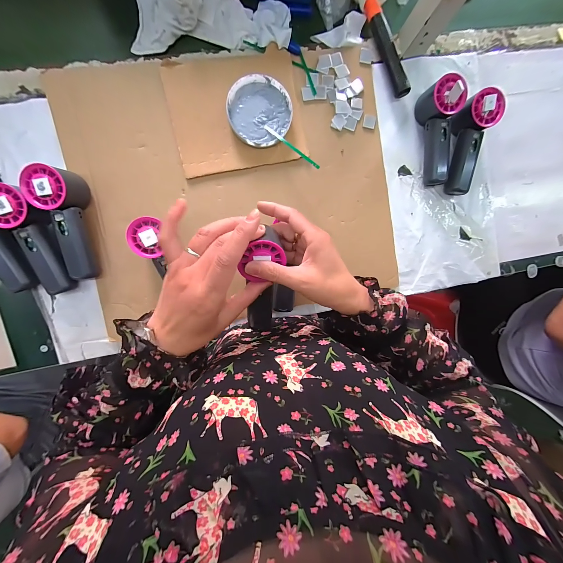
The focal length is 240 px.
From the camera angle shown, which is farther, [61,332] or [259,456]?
[61,332]

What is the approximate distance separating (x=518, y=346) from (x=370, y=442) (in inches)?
26.13

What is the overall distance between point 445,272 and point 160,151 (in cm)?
54.2

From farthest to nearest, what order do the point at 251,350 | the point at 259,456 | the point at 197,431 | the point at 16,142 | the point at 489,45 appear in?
the point at 489,45
the point at 16,142
the point at 251,350
the point at 197,431
the point at 259,456

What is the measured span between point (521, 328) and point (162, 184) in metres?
0.852

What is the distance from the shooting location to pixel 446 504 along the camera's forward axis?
0.142m

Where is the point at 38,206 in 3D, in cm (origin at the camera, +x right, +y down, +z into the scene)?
(-32.8, -10.1, 32.1)

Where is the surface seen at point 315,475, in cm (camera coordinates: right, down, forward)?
(2.2, 12.8, 15.8)

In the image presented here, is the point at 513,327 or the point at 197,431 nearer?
the point at 197,431

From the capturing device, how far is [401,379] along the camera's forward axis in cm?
31.3

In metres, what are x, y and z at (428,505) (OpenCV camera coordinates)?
(0.089, 0.135, 0.144)

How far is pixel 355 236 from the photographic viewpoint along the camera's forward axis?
1.402ft

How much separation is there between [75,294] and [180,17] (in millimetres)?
452

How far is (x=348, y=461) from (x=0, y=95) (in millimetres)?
634

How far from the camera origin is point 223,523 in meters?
0.140

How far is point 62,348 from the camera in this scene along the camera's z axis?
383 mm

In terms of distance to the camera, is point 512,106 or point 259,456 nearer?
point 259,456

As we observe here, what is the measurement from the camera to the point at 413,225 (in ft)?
1.442

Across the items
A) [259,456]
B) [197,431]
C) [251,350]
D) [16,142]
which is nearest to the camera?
[259,456]

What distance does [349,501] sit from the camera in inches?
5.89

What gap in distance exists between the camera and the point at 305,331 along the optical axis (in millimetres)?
310

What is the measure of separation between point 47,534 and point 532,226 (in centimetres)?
79.9

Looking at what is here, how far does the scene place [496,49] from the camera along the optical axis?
436mm
